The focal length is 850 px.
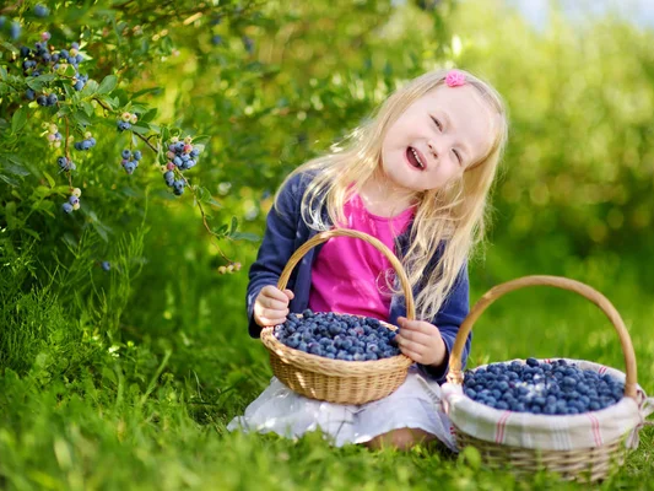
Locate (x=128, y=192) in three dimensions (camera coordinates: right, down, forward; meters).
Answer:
(-0.64, -0.17, 2.73)

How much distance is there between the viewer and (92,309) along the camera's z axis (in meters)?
2.75

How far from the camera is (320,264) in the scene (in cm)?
270

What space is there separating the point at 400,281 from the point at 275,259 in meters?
0.40

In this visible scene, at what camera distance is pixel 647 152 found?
19.2 feet

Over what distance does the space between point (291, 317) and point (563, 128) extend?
3.85m

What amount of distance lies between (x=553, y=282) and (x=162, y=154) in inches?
42.8

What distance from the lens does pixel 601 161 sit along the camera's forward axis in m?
5.80

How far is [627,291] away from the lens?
18.0ft

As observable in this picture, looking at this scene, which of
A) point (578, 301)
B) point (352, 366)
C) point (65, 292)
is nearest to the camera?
point (352, 366)

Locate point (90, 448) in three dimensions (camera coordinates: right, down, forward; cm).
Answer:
(-52, 45, 187)

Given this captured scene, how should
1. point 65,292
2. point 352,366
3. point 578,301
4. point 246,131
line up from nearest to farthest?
point 352,366 → point 65,292 → point 246,131 → point 578,301

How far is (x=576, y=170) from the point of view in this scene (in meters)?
5.88

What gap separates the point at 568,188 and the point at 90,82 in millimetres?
4391

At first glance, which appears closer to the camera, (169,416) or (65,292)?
(169,416)

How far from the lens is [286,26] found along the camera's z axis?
14.2ft

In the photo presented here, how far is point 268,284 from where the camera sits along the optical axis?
259cm

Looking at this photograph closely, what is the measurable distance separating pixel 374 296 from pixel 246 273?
3.79 feet

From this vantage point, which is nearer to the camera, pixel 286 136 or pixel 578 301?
pixel 286 136

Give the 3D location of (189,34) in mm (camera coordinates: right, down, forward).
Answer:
(-511, -782, 3156)

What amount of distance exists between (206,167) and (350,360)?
46.7 inches

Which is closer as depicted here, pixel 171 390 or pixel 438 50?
pixel 171 390

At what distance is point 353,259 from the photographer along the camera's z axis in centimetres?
267
